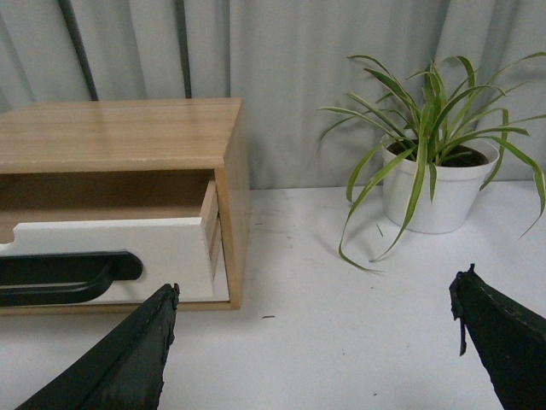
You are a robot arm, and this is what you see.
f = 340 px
**Question:** how much do we shift the wrist sideways to center the fingers on the drawer at 112,257
Use m. Round it. Format: JSON Positive means right.
**Answer:** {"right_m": -0.14}

**Question:** tcp to the drawer at 112,257 along the approach axis, how far
Use m. Round it. Format: JSON
**Answer:** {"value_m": 0.13}

